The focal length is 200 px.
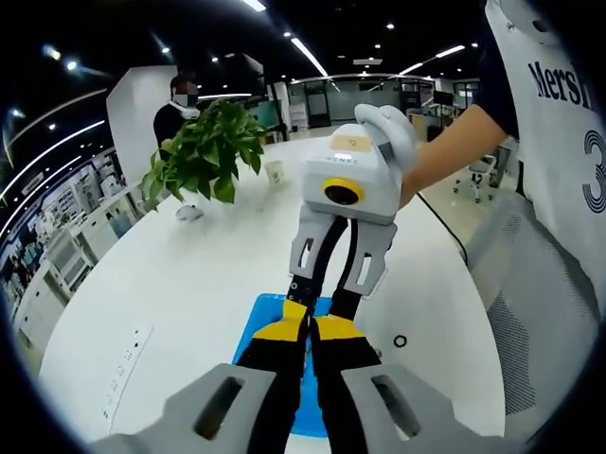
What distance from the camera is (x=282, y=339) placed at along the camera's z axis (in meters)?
0.08

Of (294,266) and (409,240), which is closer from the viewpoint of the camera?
(294,266)

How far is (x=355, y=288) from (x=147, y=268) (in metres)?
0.56

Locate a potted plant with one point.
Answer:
[204, 161]

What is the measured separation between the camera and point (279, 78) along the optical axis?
5.06 m

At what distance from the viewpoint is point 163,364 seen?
0.664 ft

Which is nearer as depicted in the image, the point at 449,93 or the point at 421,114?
the point at 449,93

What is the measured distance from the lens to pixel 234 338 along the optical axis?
253 millimetres

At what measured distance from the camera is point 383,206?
0.13m

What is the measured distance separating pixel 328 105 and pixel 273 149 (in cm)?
541.4

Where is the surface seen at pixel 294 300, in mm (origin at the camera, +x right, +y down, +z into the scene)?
(-10, 58, 157)

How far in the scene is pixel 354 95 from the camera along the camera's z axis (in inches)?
201.91

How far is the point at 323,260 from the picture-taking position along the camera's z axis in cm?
17.0

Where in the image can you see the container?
[260, 323]

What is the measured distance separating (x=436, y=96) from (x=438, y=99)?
81mm

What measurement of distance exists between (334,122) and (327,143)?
21.748 feet

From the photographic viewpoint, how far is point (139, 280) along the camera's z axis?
0.38 metres

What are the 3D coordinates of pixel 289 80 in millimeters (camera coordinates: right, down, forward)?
(-590, -4808, 5176)

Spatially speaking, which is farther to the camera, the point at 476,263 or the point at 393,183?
the point at 476,263
